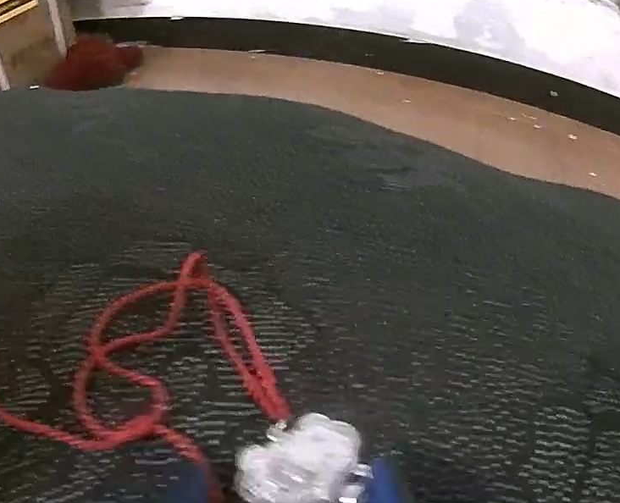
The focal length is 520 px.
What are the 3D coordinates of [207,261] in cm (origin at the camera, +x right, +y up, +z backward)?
(-3.4, -0.3, -17.2)

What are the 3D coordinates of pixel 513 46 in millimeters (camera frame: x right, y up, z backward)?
(518, 546, -1196)

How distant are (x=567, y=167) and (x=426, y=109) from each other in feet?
1.18

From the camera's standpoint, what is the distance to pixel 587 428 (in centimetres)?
12.7

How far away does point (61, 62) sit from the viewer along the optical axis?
52.27 inches

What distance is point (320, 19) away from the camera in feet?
4.40

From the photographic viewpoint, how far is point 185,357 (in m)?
0.14

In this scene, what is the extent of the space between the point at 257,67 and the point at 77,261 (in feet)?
4.32

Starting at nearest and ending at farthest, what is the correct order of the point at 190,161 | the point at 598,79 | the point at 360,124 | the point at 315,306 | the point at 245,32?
the point at 315,306 → the point at 190,161 → the point at 360,124 → the point at 598,79 → the point at 245,32

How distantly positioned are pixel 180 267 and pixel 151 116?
0.12 m

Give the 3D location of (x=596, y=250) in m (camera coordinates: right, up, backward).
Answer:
(0.113, 0.005, -0.183)

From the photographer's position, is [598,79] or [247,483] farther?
[598,79]

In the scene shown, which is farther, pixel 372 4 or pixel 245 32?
pixel 245 32

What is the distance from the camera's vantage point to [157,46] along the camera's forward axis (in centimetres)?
153.6

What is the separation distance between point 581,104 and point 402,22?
1.675 feet

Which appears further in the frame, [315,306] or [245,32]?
[245,32]

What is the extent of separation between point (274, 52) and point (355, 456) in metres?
1.47

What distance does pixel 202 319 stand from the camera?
0.504 feet

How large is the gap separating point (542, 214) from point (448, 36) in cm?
121.9

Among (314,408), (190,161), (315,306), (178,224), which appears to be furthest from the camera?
(190,161)

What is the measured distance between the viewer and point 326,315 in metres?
0.16

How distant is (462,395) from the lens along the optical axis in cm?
13.5

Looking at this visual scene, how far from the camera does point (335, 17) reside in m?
1.32
